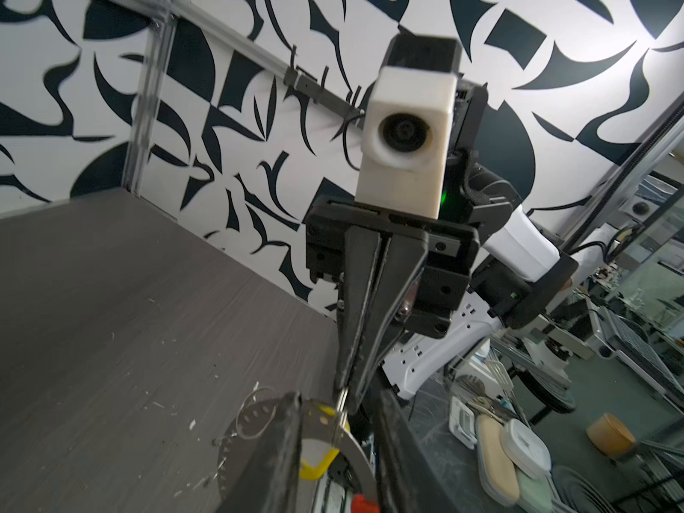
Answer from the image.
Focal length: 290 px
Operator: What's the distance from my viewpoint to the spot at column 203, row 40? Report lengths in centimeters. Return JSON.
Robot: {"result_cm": 64}
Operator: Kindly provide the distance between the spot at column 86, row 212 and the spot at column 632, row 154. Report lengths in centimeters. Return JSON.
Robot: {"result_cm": 116}
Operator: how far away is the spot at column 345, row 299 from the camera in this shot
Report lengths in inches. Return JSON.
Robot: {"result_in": 5}
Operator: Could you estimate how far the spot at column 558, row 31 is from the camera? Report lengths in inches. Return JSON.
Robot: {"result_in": 21}
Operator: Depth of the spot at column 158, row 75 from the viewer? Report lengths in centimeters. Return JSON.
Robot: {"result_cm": 67}
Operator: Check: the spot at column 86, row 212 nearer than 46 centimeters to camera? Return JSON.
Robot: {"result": false}
